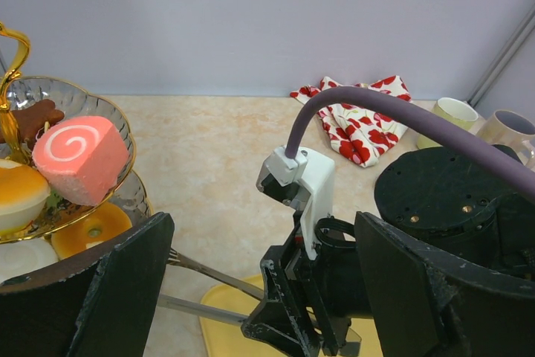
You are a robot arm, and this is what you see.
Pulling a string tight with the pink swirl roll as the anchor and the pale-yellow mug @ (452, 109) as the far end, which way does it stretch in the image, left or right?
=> right
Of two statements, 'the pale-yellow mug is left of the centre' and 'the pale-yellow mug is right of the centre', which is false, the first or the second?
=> the first
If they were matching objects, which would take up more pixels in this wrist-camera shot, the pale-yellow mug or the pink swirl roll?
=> the pink swirl roll
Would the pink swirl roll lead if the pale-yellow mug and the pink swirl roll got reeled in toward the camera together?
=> yes
